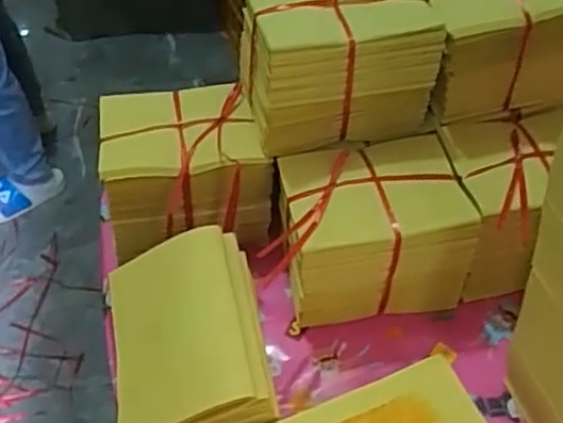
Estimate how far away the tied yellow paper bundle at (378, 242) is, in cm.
68.3
